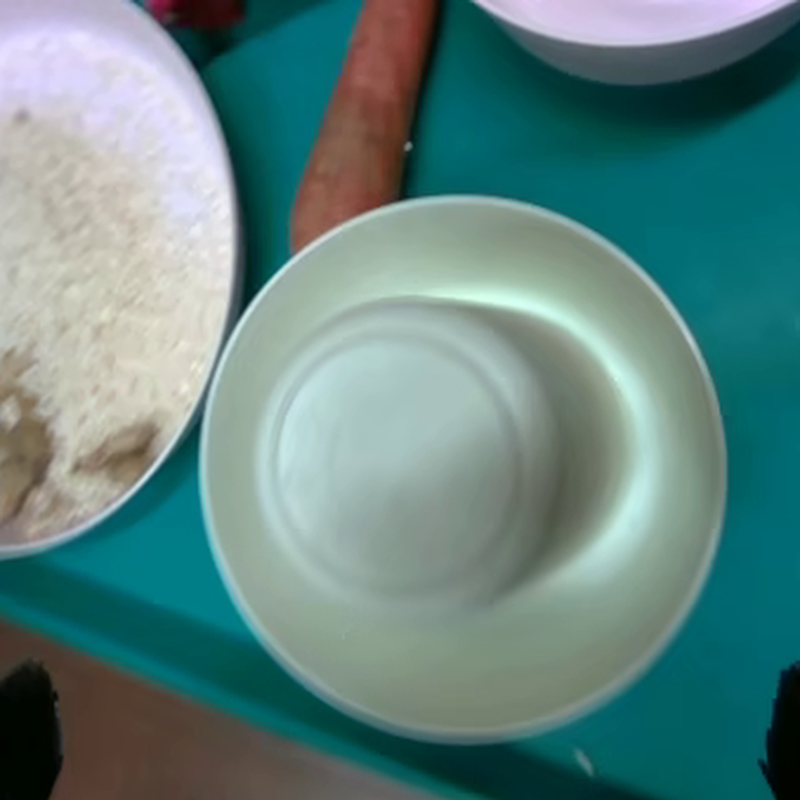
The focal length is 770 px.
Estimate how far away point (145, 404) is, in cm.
24.1
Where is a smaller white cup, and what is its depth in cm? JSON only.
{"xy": [407, 447], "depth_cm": 12.9}
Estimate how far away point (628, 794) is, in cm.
20.1
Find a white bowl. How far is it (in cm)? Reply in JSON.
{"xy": [657, 569], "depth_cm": 15.9}
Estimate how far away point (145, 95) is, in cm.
24.2
